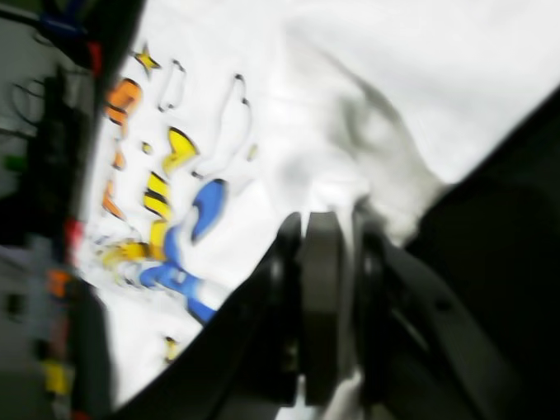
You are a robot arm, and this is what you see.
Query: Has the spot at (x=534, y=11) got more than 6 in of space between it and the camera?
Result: No.
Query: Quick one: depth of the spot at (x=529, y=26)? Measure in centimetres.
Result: 9.1
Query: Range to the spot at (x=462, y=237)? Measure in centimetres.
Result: 10.1
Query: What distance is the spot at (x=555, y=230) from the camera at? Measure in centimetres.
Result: 8.6
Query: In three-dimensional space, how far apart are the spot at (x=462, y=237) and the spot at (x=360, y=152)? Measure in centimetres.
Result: 3.1
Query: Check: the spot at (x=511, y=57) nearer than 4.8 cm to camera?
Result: No.
